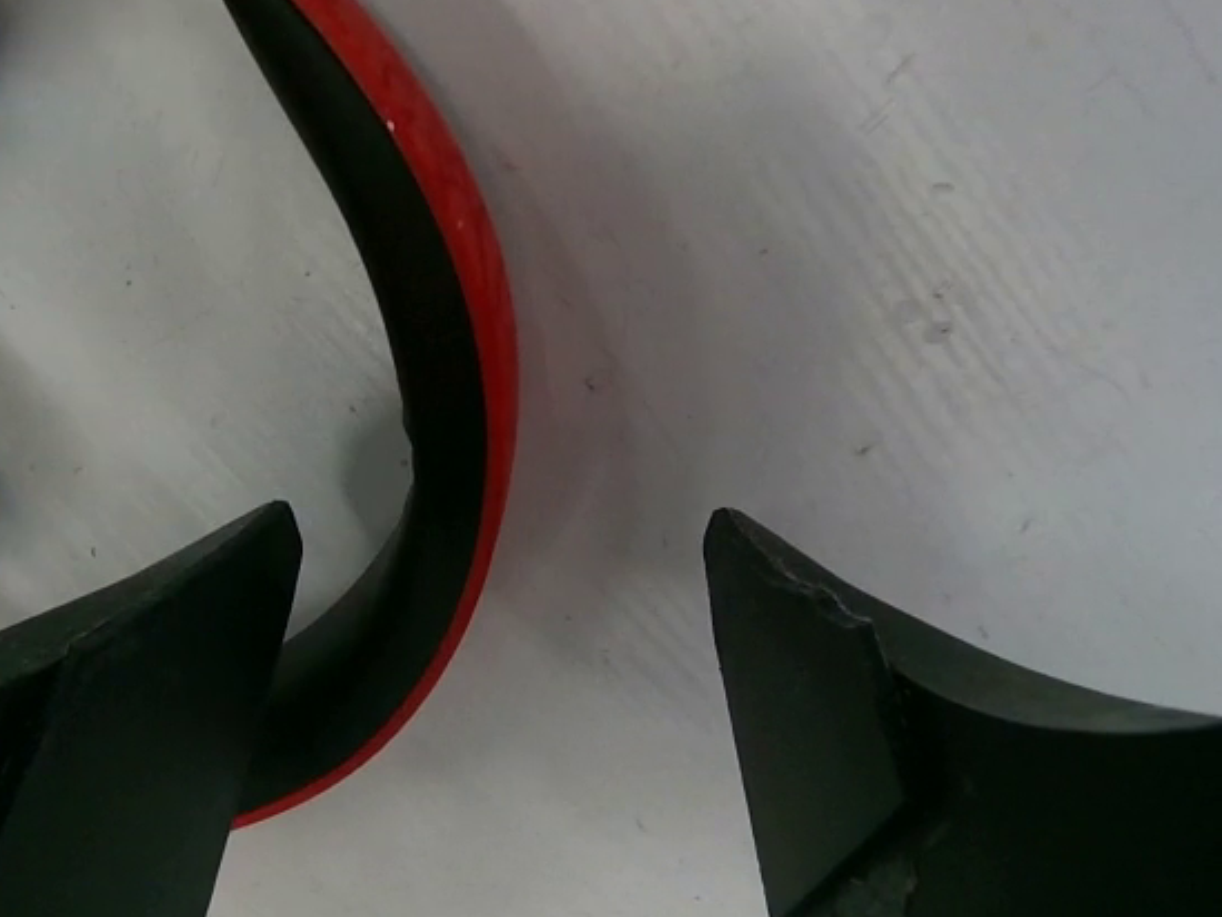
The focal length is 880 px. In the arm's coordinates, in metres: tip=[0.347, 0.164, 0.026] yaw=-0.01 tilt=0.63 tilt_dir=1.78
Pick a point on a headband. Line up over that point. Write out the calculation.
Headband: pixel (459, 330)
Where the gripper would land: (512, 505)
Gap right in the image ≈ 0.000 m
Gap up in the image ≈ 0.038 m
Image right, in the arm's axes = (cos(yaw), sin(yaw)) = (cos(-0.01), sin(-0.01)) = (1.000, -0.010)
Image up, in the arm's axes = (-sin(yaw), cos(yaw)) = (0.010, 1.000)
Move = gap right × image right + gap up × image up = 0.000 × (1.000, -0.010) + 0.038 × (0.010, 1.000) = (0.000, 0.038) m
New position = tip + move = (0.347, 0.164) + (0.000, 0.038) = (0.347, 0.202) m
Length of the move = √(0.000² + 0.038²) = 0.038 m
Lined up before the move (within 0.02 m)? 0.038 ≥ 0.02, so no
